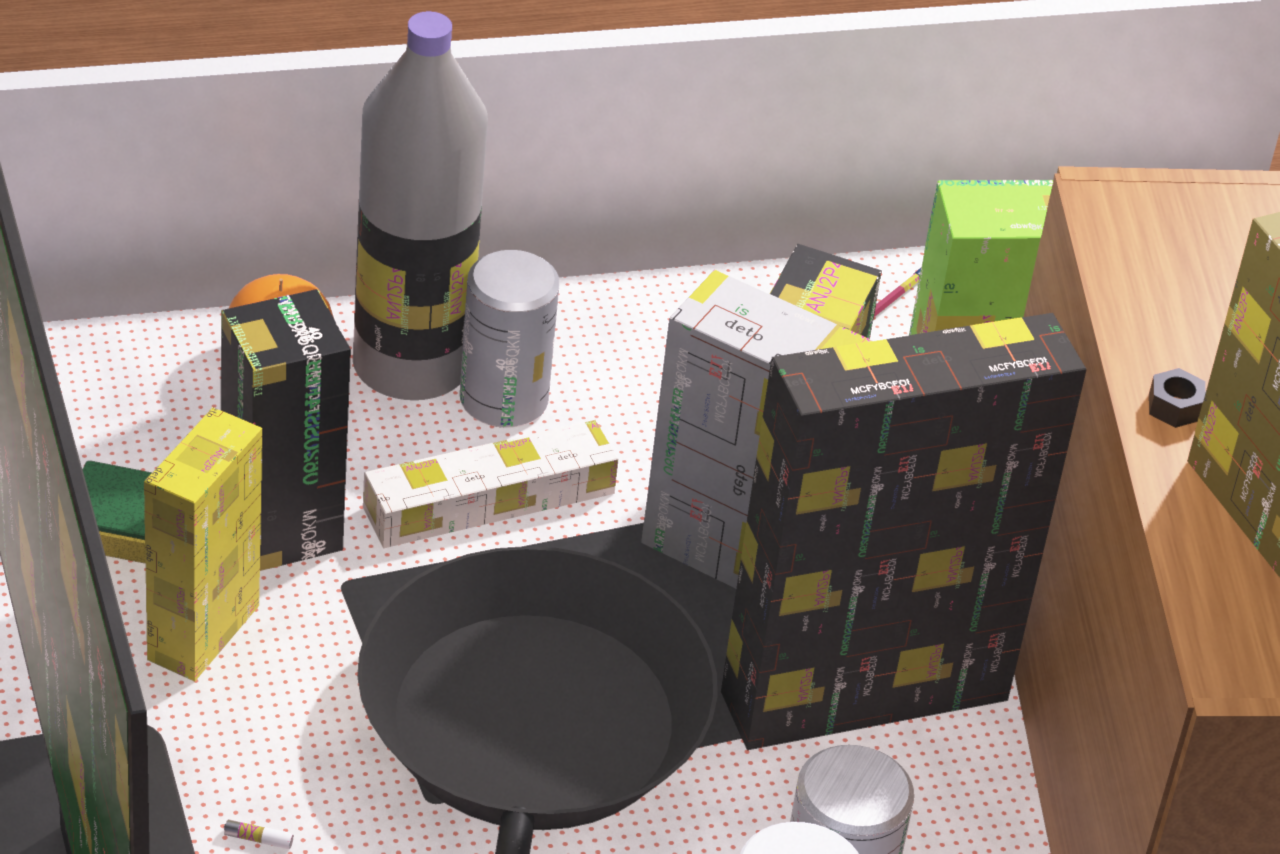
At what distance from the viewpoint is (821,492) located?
2164mm

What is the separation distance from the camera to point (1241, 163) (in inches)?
110.89

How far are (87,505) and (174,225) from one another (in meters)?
0.855

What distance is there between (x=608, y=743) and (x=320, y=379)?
31.0cm

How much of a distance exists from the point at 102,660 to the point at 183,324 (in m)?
0.851

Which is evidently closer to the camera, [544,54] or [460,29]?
[544,54]

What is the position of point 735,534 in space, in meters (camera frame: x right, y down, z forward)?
(0.066, 0.075, 2.398)

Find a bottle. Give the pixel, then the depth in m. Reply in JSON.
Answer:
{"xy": [418, 217], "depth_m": 2.423}

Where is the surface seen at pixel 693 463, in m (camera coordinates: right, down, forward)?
(0.037, 0.025, 2.379)

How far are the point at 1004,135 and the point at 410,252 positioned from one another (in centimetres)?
54.7

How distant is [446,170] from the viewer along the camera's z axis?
7.871 ft

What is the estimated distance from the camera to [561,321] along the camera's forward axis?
2.621 metres

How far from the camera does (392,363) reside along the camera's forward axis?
8.272 ft

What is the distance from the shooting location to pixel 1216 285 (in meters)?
2.222

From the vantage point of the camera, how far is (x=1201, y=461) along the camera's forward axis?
2.082 metres

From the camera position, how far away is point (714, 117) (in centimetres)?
265.4

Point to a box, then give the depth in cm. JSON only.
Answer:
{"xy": [203, 543], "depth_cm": 224.6}

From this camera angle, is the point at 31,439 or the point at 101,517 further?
the point at 101,517

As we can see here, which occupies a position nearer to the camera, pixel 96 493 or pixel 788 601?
pixel 788 601
